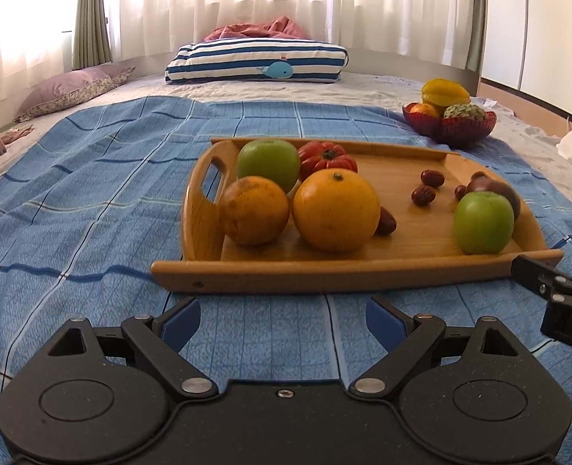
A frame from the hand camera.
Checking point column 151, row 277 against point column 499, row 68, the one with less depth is point column 151, row 277.
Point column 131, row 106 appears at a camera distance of 52.8 cm.
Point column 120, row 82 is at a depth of 122.9 cm.
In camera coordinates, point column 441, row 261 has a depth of 19.1 cm.
